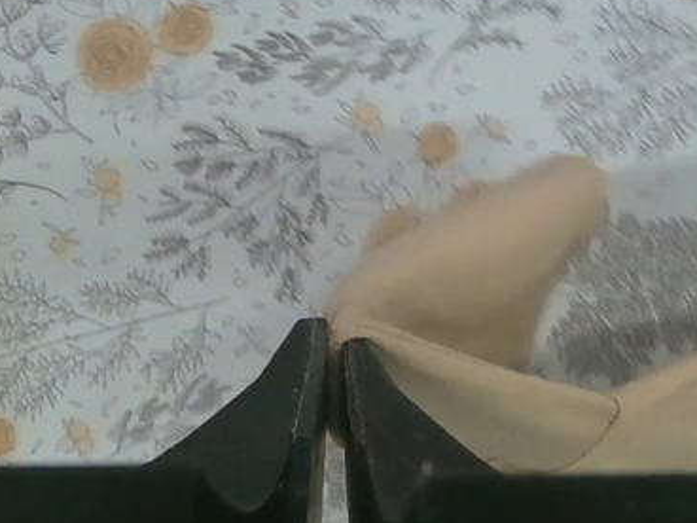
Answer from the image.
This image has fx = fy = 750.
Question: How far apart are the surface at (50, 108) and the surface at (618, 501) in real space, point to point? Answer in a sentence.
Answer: The estimated distance from the surface at (618, 501) to the surface at (50, 108) is 40.2 cm.

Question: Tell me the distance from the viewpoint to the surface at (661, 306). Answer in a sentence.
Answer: The surface at (661, 306) has a depth from the camera of 36.4 cm.

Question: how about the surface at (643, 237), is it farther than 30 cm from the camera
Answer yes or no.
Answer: yes

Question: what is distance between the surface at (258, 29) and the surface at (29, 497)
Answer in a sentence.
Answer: The vector from the surface at (258, 29) to the surface at (29, 497) has a length of 37.2 cm.

